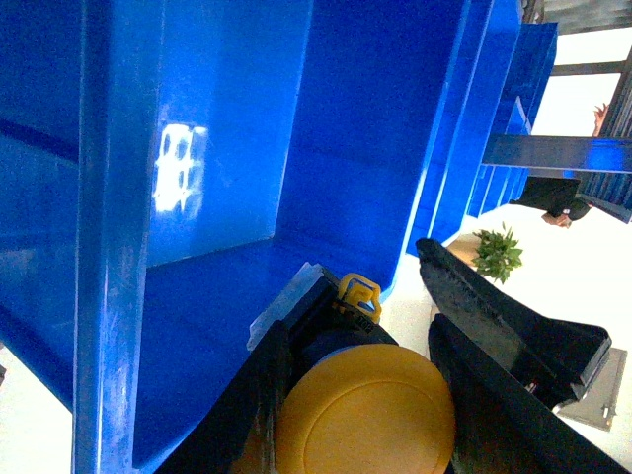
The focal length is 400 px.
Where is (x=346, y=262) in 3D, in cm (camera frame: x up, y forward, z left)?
(-2.4, 47.6, -3.7)

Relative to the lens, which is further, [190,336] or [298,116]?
[298,116]

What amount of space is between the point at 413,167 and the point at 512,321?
27.6 centimetres

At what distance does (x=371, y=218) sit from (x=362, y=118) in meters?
0.11

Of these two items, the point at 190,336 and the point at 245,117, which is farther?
the point at 245,117

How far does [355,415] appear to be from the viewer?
0.250 ft

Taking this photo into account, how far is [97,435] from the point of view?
14.1 cm

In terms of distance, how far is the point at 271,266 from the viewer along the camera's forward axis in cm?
43.0

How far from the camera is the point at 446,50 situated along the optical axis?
0.37 metres

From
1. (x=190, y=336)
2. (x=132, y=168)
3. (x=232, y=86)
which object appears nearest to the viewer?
(x=132, y=168)

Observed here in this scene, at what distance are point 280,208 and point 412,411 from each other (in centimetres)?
44.0

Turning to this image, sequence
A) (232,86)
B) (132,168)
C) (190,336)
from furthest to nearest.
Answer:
1. (232,86)
2. (190,336)
3. (132,168)

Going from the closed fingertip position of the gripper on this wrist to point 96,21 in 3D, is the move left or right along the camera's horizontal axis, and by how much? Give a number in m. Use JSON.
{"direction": "left", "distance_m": 0.065}

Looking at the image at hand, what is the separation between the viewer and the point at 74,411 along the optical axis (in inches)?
5.63

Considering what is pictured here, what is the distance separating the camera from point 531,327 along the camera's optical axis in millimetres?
161

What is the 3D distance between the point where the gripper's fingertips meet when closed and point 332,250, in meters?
0.38

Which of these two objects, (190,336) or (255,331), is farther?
(190,336)

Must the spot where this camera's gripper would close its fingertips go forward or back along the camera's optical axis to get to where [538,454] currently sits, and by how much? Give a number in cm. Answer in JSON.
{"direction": "back", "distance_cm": 4.3}

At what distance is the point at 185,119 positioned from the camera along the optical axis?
1.141 feet

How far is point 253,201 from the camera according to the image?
456mm

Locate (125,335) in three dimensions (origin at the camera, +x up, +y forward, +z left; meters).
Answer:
(-0.032, 0.136, 0.066)

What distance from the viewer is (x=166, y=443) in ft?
0.57

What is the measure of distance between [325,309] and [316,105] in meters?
0.39

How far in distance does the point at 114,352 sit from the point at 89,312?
0.02m

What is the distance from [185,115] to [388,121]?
203 mm

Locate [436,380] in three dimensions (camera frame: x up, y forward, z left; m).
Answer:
(-0.028, 0.079, -0.025)

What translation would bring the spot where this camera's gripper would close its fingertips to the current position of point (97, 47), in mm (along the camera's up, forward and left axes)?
(72, 0, 66)
